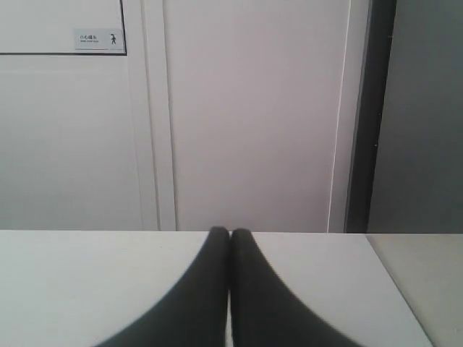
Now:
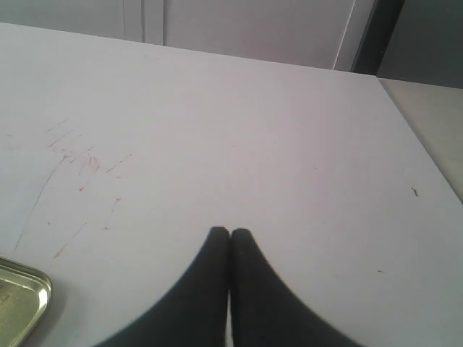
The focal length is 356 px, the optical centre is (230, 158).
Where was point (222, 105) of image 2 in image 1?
hidden
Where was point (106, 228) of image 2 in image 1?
out of view
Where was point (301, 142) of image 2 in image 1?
hidden
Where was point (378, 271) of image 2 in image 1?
out of view
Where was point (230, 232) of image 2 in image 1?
on the gripper
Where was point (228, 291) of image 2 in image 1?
on the gripper
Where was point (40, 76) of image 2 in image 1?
[85, 292]
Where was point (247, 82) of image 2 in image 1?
hidden
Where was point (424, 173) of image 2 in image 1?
out of view
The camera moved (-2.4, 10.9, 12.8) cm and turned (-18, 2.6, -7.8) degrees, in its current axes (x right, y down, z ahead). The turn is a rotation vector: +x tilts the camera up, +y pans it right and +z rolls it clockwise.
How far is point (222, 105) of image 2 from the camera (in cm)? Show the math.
Match in image 1: hidden, so can't triangulate
Estimated depth ≈ 49.8 cm
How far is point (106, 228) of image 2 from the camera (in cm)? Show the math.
Match in image 1: out of view, so can't triangulate
Estimated depth ≈ 31.1 cm
